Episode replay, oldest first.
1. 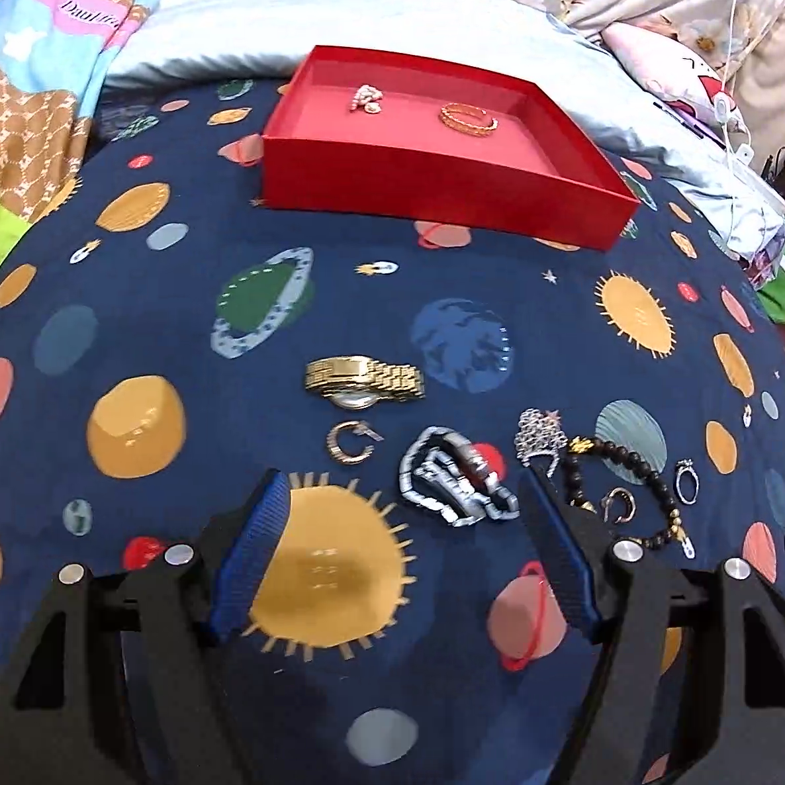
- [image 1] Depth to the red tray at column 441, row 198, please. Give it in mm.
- 226 millimetres
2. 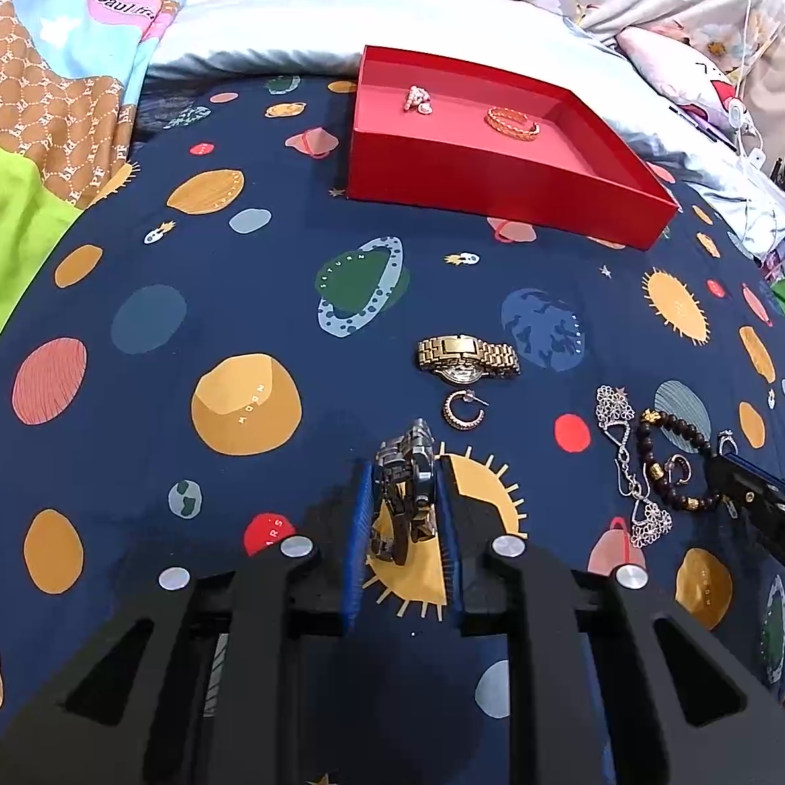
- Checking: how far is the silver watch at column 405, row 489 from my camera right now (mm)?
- 114 millimetres
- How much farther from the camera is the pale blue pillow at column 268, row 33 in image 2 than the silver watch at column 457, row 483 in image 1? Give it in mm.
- 197 millimetres
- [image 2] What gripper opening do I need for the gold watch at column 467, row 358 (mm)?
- 23 millimetres
